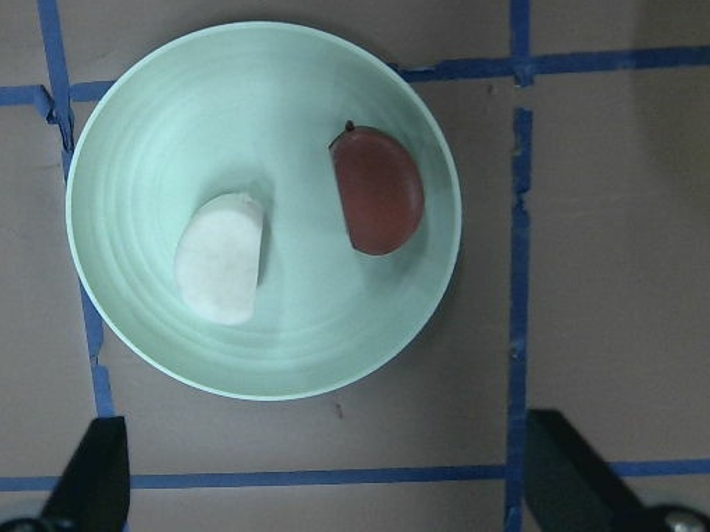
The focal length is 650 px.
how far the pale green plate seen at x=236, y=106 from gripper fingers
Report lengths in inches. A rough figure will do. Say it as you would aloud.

eight inches

